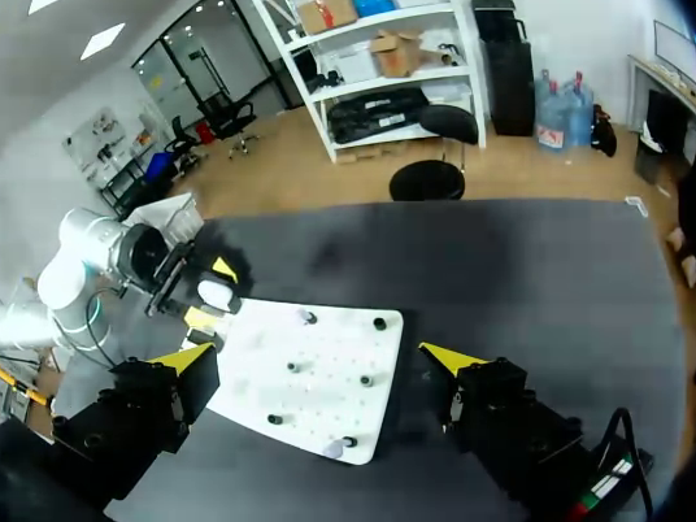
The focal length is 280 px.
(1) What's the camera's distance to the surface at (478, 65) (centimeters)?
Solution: About 146.9 centimeters
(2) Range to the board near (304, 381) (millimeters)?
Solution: About 262 millimeters
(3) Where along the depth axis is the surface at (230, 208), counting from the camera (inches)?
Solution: About 86.5 inches
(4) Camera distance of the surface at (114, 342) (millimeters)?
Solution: About 411 millimeters
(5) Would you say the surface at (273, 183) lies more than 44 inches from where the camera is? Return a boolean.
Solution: True
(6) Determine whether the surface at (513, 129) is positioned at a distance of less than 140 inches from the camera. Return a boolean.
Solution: True
